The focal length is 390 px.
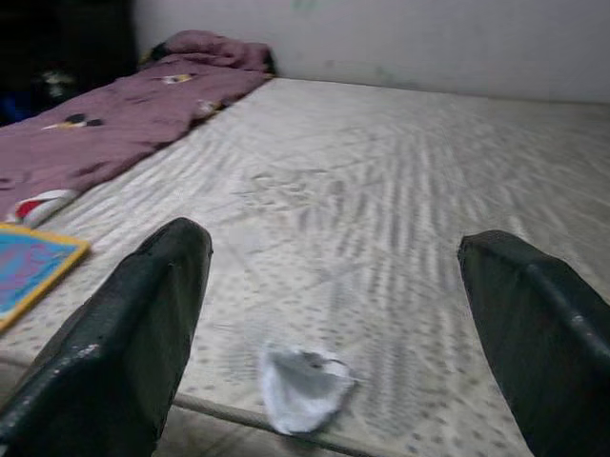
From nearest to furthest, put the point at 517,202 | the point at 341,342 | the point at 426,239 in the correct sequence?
1. the point at 341,342
2. the point at 426,239
3. the point at 517,202

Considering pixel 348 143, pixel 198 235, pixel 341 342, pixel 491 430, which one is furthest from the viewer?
pixel 348 143

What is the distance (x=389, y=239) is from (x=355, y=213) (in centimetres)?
8.6

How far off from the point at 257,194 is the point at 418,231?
28.6cm

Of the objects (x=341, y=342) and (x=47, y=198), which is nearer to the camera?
(x=341, y=342)

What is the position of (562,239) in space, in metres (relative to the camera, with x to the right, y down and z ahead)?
(0.405, 0.024, 0.609)

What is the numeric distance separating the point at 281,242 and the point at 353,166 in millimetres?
309

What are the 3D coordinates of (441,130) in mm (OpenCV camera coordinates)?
(361, -246, 1024)

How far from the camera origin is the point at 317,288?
0.492 metres

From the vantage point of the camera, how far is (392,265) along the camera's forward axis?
53.5cm

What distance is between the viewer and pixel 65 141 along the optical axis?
0.850 meters

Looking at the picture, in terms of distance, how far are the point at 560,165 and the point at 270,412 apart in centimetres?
84.3

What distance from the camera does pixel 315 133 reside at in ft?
3.187

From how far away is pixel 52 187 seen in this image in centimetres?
65.8

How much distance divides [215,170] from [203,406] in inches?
20.16

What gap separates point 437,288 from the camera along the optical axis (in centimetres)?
49.8

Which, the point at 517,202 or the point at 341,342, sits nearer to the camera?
the point at 341,342

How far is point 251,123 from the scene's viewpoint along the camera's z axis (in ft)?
3.353

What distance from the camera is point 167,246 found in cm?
7.8

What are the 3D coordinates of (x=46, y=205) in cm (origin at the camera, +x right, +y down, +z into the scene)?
(-41.4, -3.1, 62.2)

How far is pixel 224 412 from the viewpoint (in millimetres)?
352

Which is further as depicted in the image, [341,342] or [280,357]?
[341,342]

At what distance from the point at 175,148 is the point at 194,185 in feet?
0.642
